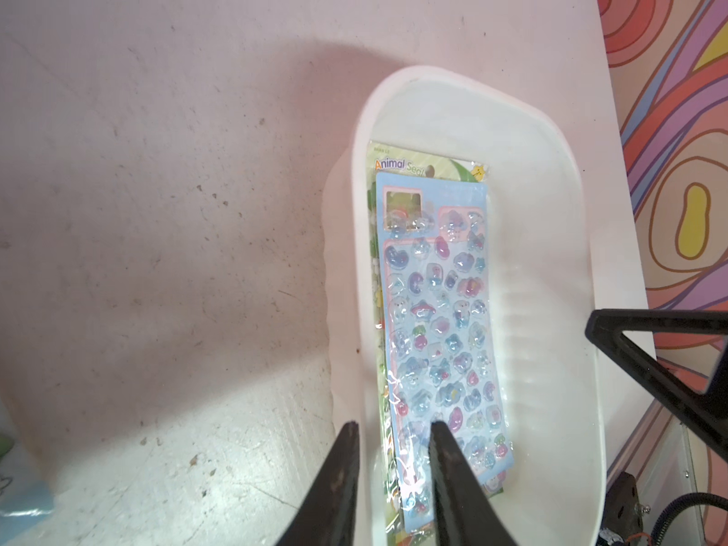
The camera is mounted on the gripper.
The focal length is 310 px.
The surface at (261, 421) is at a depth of 14.8cm.
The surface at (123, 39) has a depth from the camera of 13.0cm.
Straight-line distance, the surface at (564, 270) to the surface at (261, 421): 19.6cm.
